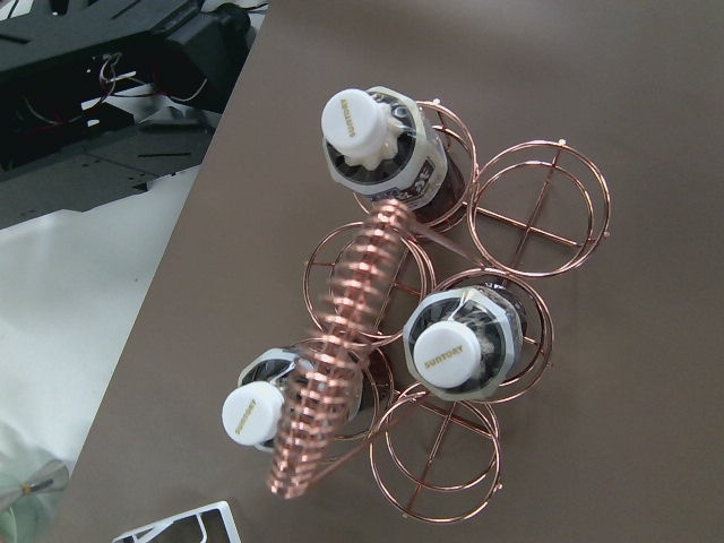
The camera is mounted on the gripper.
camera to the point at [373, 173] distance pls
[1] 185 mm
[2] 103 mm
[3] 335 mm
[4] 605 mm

3

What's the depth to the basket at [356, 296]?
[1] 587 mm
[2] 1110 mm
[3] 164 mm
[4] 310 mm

4

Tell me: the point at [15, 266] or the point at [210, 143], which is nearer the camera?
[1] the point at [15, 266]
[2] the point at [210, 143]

2

